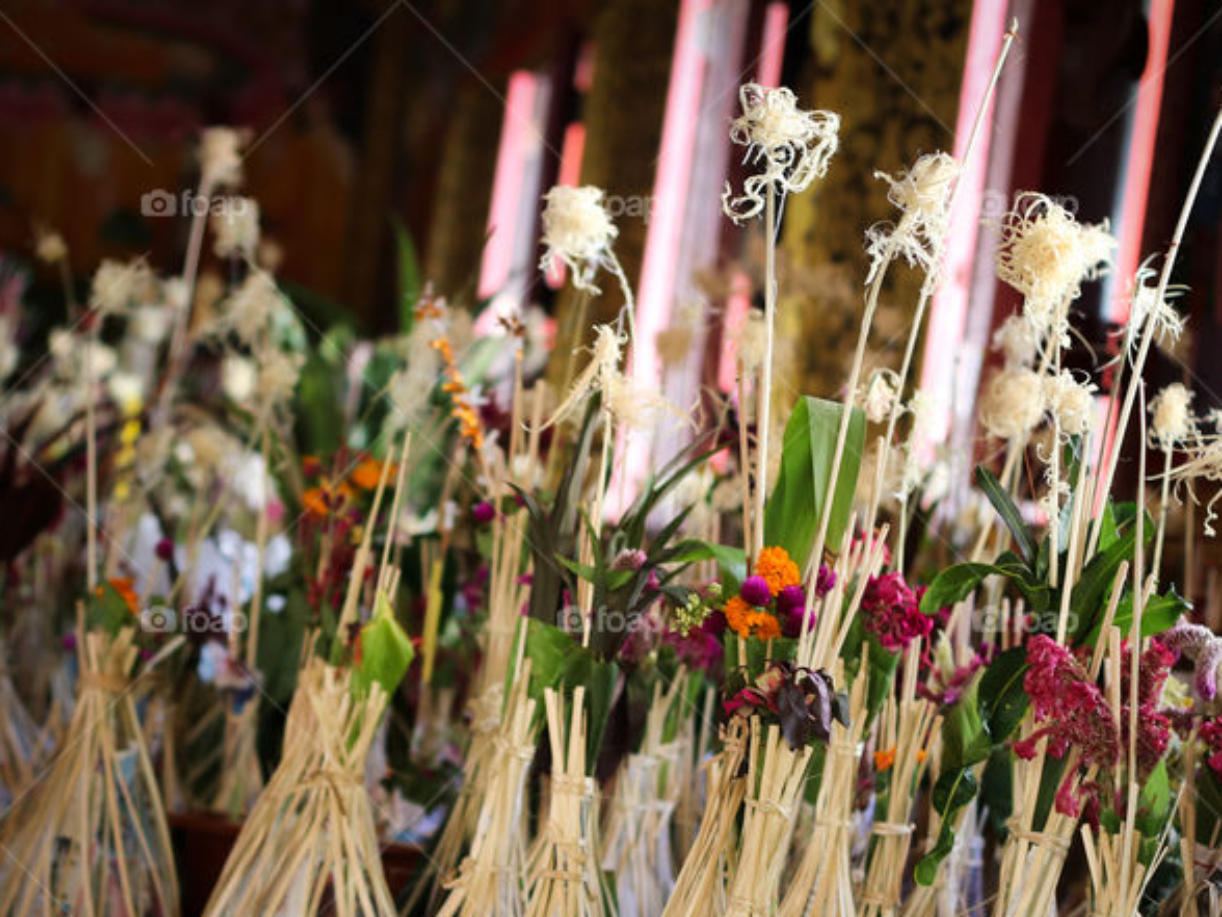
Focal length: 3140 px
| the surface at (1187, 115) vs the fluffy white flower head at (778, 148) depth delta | 0.70 m. |
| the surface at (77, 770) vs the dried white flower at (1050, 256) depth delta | 0.53 m. |
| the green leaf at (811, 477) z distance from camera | 1.59 m. |
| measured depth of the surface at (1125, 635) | 1.59 m. |
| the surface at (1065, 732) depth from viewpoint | 1.55 m. |
